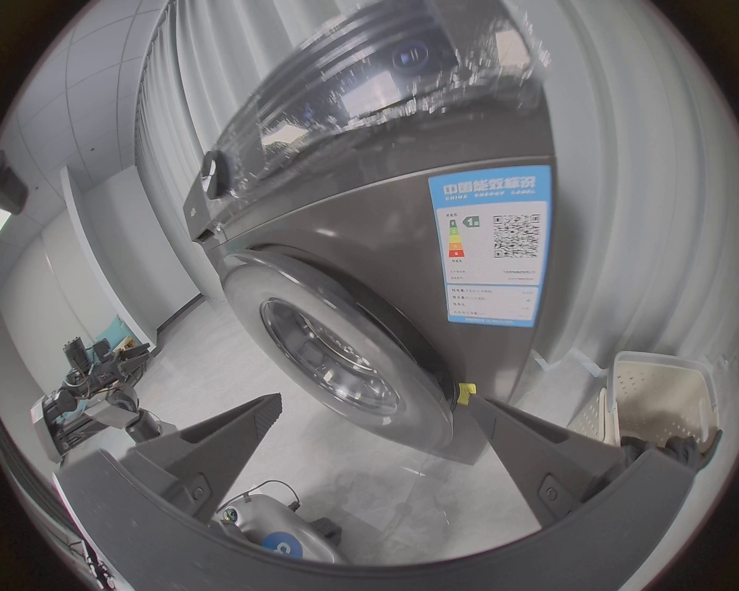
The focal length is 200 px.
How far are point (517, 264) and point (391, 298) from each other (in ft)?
0.333

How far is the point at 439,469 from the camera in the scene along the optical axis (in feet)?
1.513

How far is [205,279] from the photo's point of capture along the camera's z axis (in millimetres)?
2153

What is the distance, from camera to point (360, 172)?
0.115 metres

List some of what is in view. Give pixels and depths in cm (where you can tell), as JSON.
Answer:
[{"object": "door", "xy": [338, 353], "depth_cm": 51.4}, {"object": "basket", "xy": [663, 392]}, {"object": "garment", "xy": [682, 447]}]

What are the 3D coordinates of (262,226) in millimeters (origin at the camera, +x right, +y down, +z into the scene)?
(-118, -76, 198)

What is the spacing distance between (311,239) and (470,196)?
135 millimetres

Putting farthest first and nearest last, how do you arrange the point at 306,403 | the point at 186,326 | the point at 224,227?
1. the point at 186,326
2. the point at 306,403
3. the point at 224,227

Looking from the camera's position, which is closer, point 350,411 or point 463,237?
point 463,237

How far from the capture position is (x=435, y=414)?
0.177 metres

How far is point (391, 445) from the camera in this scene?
56.8cm

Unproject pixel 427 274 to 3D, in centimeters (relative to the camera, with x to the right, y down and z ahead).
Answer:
(4.1, -1.5, 14.1)

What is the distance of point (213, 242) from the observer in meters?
0.309

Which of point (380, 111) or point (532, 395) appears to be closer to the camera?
point (380, 111)

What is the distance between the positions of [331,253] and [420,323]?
101mm

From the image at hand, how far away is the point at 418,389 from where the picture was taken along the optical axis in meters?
0.159

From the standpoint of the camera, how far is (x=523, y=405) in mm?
517

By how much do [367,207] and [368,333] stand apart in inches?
3.56
